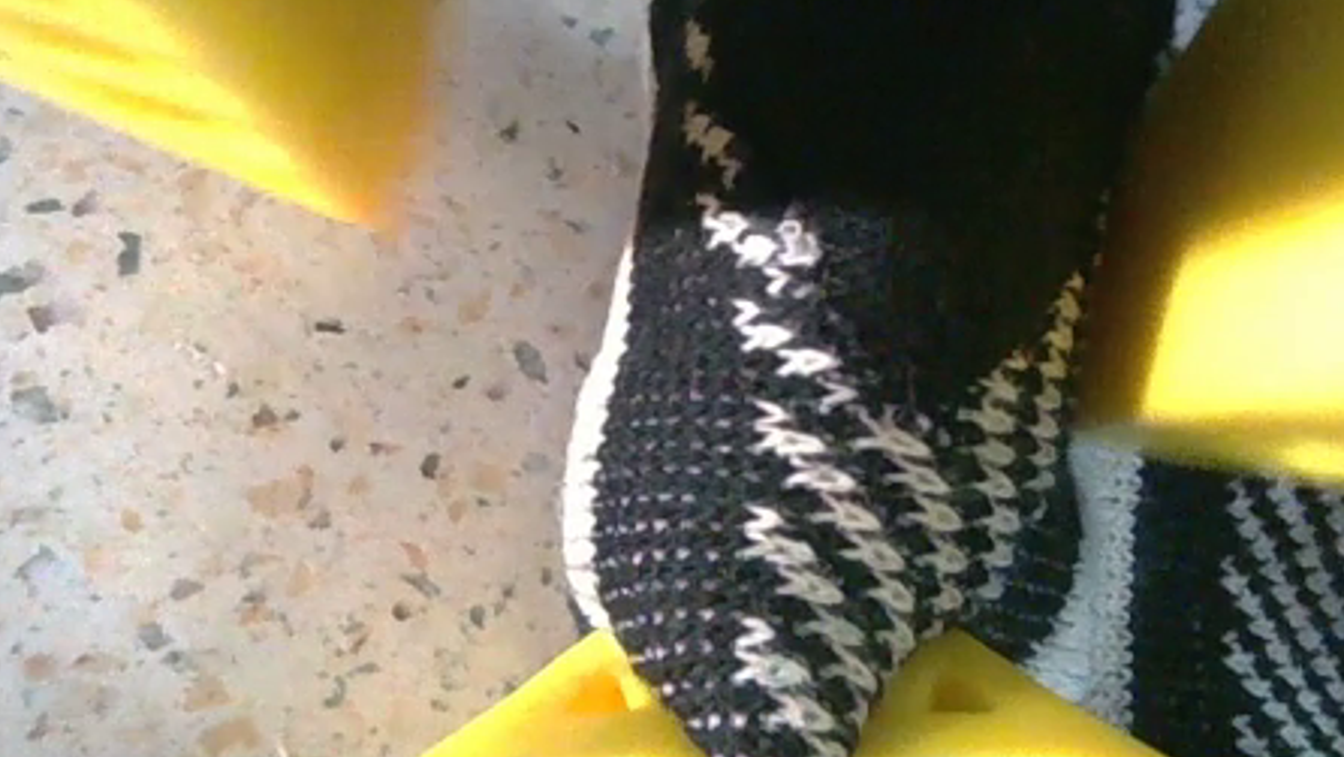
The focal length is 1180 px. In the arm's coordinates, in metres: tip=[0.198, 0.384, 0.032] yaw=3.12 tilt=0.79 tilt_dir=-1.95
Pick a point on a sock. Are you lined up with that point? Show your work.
Sock: pixel (830, 417)
Where the gripper would land if it went straight down: (703, 694)
Offset right in the image: about -0.003 m
Offset up in the image: about 0.021 m
Image right, in the arm's axes = (cos(yaw), sin(yaw)) = (cos(3.12), sin(3.12)) = (-1.000, 0.022)
Image up, in the arm's axes = (-sin(yaw), cos(yaw)) = (-0.022, -1.000)
Move = offset right * image right + offset up * image up = -0.003 * (-1.000, 0.022) + 0.021 * (-0.022, -1.000) = (0.003, -0.021) m
Goal = tip + move = (0.198, 0.384) + (0.003, -0.021) = (0.201, 0.363) m
Length of the move = sqrt(0.003^2 + (-0.021)^2) = 0.021 m
Lined up (within 0.02 m)? 0.021 >= 0.02, so no
